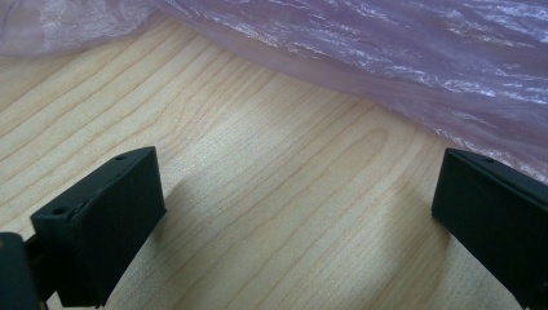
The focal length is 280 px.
the bag seen at column 389, row 58 camera distance (centimeters): 12
Distance (the bag seen at column 389, row 58, point column 160, row 137) (centimeters): 10
Euclidean distance point column 375, row 119 to point column 415, row 269 (centimeters): 5
further back: point column 415, row 269 or point column 487, row 48: point column 487, row 48
